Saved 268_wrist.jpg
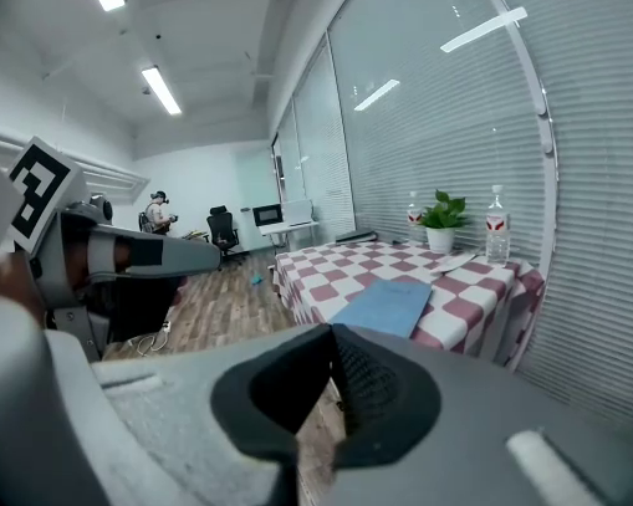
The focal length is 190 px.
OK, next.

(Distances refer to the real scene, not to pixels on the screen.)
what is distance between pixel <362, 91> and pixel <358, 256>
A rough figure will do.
1.0 meters
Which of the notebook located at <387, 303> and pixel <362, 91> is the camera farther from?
pixel <362, 91>
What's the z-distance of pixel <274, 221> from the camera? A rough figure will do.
2.3 meters
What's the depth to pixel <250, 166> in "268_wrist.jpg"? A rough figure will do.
3.7 meters
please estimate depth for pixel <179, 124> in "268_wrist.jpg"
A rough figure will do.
3.0 meters
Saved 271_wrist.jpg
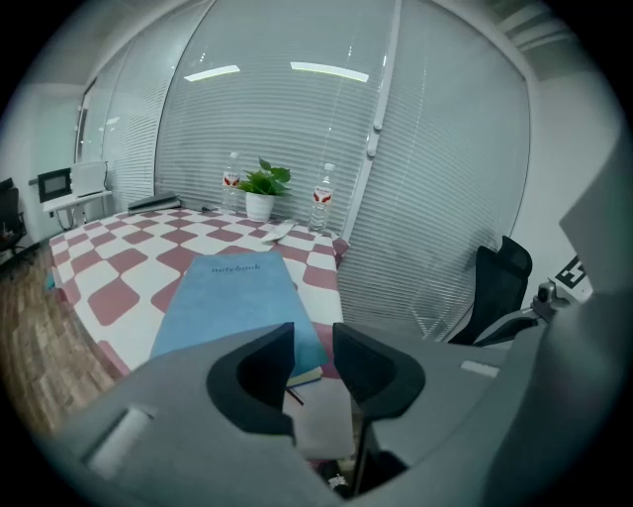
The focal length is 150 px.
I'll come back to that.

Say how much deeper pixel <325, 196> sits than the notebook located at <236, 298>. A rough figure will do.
0.3 meters
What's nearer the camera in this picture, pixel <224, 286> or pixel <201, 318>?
pixel <201, 318>
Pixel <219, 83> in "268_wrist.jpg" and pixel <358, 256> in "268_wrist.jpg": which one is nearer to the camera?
pixel <358, 256> in "268_wrist.jpg"
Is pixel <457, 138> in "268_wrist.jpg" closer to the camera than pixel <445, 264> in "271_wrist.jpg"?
yep
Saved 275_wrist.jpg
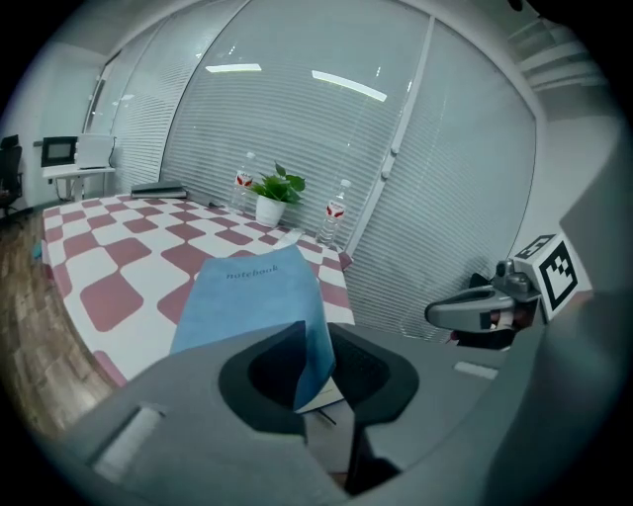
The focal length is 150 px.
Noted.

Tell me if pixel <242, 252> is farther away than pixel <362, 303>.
nope
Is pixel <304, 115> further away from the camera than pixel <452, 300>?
yep
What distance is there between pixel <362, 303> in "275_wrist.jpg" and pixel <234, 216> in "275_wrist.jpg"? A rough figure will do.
0.7 meters
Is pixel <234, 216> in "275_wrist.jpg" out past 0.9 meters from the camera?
nope
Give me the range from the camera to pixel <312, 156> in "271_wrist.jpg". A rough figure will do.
0.5 meters
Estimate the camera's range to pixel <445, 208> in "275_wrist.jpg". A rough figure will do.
0.5 meters
